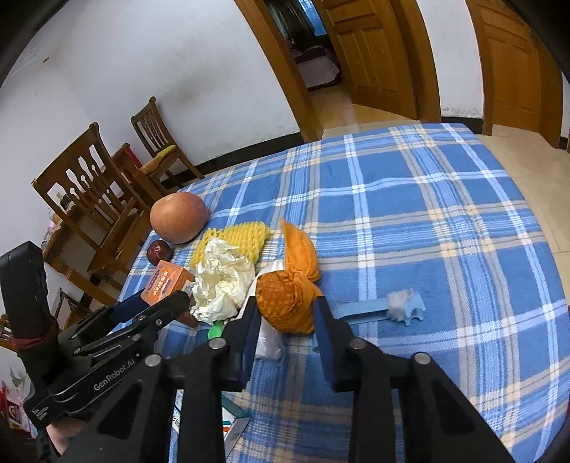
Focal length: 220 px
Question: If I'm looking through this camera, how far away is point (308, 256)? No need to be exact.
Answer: 0.14 metres.

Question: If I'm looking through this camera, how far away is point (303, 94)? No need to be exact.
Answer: 1.19 metres.

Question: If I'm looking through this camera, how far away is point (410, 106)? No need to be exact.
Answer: 1.16 metres.

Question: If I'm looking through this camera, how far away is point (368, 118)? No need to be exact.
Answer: 1.44 metres.

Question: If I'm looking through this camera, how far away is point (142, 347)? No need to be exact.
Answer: 0.10 metres.

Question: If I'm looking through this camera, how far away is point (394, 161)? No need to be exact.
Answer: 0.21 metres.

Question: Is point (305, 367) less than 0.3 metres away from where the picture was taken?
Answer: Yes.

